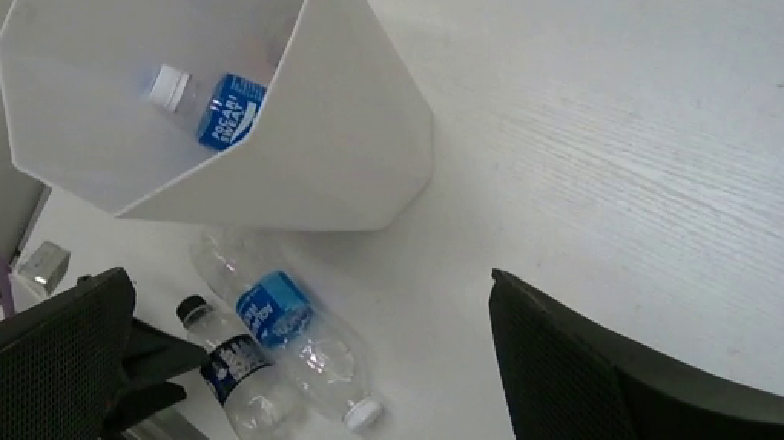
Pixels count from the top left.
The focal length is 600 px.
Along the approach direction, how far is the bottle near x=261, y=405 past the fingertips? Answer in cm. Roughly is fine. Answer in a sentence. The gripper's remaining advance to be level with the bottle near x=261, y=405 is 12 centimeters.
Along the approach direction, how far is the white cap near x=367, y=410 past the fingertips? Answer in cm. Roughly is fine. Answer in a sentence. The gripper's remaining advance to be level with the white cap near x=367, y=410 is 10 centimeters.
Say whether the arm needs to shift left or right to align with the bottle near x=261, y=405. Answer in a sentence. Aligning the TCP with the bottle near x=261, y=405 requires a shift to the left.
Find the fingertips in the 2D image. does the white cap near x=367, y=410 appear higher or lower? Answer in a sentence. The white cap near x=367, y=410 is lower in the 2D image.
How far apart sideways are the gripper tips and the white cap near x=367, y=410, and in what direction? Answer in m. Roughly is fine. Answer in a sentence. The arm's lateral step to align the jaws with the white cap near x=367, y=410 is 0.03 meters to the right.
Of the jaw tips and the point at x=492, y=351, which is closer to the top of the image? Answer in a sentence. The jaw tips are closer to the top edge than the point at x=492, y=351.
